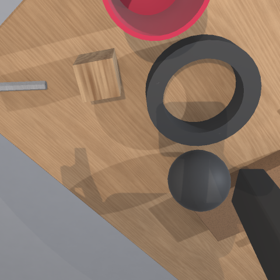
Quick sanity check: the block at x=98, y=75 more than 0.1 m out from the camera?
yes
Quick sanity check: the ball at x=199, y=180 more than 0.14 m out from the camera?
yes
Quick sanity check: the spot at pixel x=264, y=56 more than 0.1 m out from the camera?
yes
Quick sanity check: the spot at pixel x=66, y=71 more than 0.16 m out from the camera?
yes
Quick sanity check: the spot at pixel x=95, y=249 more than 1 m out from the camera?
yes
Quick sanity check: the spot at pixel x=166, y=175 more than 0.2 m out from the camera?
yes
